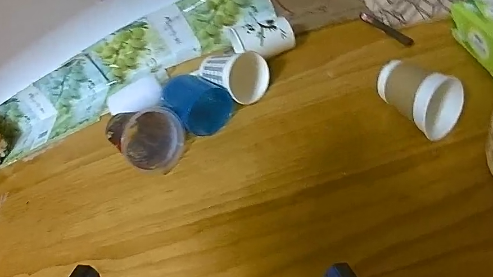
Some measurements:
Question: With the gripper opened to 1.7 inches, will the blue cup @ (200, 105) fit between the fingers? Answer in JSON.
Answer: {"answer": false}

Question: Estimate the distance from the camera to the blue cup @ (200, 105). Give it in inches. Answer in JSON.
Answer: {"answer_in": 17.8}

